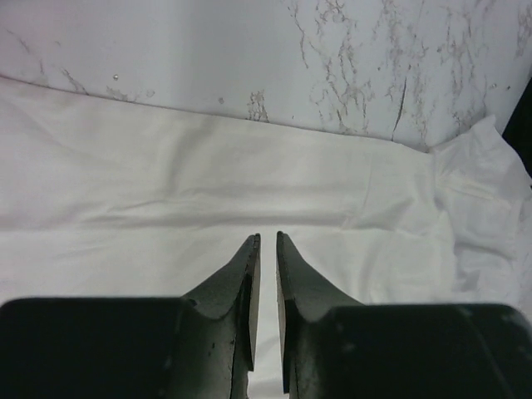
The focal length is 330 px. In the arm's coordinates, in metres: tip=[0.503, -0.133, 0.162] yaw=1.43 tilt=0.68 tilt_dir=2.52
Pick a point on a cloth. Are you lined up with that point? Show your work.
Cloth: at (128, 199)
Where the gripper would land if lowered vertically: (208, 176)
Offset right in the picture ≈ -0.066 m
Offset up in the picture ≈ -0.013 m
Picture right, in the arm's axes = (cos(yaw), sin(yaw)) = (cos(1.43), sin(1.43)) = (0.140, 0.990)
Picture up, in the arm's axes = (-sin(yaw), cos(yaw)) = (-0.990, 0.140)
Move = offset right · picture right + offset up · picture up = -0.066 · (0.140, 0.990) + (-0.013) · (-0.990, 0.140) = (0.004, -0.067) m
New position = tip + move = (0.503, -0.133) + (0.004, -0.067) = (0.507, -0.200) m
Length of the move = √(0.004² + (-0.067)²) = 0.067 m
Lined up (within 0.02 m)? 0.067 ≥ 0.02, so no
